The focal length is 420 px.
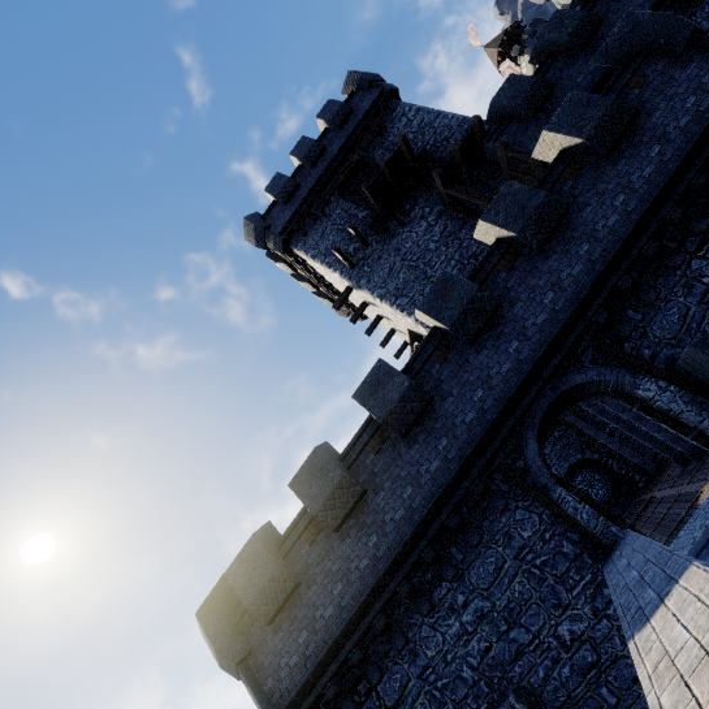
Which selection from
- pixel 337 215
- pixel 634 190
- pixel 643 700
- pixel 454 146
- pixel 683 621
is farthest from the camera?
pixel 337 215

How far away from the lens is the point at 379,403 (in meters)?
11.0

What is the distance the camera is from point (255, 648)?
36.1 feet

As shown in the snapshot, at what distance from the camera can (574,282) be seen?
10.1 m

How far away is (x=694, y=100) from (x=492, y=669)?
14196 millimetres

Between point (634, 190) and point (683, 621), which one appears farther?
point (634, 190)

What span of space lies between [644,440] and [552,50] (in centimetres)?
1563

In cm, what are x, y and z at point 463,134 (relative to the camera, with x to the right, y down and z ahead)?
(519, -1039, 1954)

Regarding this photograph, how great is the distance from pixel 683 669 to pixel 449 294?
30.6 ft

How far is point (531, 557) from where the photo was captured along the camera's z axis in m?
9.19

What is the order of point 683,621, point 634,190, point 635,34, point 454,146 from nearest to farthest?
1. point 683,621
2. point 634,190
3. point 635,34
4. point 454,146

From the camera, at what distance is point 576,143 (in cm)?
1090

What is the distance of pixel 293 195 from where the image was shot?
75.7 ft

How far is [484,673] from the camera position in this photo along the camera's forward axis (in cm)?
893

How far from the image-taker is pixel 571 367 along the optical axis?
10.0 m

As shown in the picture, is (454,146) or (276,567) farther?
(454,146)

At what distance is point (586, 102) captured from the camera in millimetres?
10933

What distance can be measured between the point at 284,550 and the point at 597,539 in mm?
7692

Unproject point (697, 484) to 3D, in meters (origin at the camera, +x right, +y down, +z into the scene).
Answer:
(9.53, 3.60, 11.36)

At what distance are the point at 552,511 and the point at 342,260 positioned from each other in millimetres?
13984

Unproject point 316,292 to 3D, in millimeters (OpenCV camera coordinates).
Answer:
(-2647, -4486, 29843)

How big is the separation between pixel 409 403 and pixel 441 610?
4855 mm

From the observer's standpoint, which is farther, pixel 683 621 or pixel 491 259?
pixel 491 259
